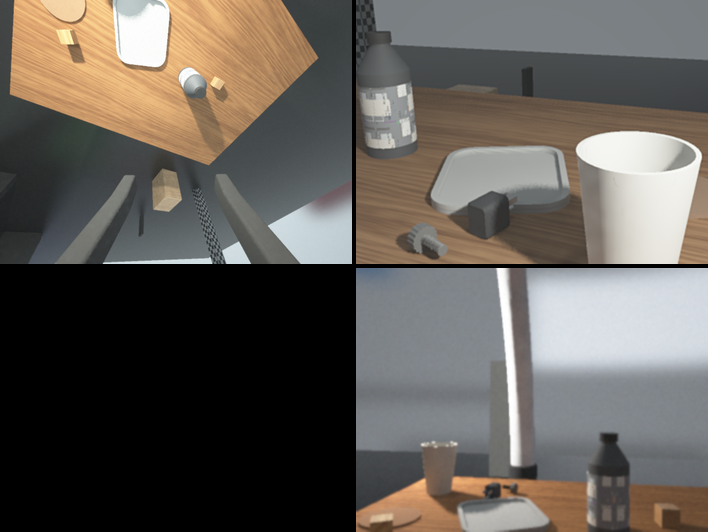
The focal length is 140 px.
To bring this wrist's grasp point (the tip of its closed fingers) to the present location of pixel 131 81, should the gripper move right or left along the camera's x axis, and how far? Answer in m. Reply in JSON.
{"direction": "left", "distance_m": 0.150}

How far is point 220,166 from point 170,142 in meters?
1.392

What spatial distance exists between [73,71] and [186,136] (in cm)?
47.6

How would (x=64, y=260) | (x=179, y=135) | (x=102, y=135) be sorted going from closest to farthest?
(x=64, y=260) < (x=179, y=135) < (x=102, y=135)

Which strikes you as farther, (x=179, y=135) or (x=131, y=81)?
(x=179, y=135)

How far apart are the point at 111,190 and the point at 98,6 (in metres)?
1.860

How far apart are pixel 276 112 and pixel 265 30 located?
1.255m

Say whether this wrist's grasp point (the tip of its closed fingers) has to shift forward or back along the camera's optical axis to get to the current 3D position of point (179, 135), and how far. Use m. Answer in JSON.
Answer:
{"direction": "forward", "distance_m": 0.532}

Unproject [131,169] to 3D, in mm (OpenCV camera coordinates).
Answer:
(-505, 430, 1599)

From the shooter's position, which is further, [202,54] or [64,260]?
[202,54]

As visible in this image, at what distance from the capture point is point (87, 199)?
5.836ft

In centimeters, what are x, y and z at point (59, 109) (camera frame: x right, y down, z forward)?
(-40.8, -7.8, 49.1)

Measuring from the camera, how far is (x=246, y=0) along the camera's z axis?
0.399m

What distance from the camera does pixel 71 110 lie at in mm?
500

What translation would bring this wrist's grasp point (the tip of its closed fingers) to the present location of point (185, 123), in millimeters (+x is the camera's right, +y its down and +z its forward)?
(40, -79, 498)

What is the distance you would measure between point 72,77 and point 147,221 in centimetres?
259.6

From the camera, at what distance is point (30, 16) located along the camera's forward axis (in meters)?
0.348

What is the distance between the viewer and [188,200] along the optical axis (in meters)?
2.227

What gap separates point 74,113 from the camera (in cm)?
50.6

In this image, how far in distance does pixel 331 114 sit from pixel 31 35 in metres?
2.493

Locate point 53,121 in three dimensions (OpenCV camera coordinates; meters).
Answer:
(-0.982, -0.090, 1.120)

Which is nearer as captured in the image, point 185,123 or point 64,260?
point 64,260

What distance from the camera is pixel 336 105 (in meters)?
1.534

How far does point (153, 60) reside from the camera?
0.447 meters

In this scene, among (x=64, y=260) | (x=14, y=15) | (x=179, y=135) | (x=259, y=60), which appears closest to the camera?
(x=64, y=260)

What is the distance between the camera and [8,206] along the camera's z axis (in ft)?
5.324

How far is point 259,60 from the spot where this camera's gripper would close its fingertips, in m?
0.576
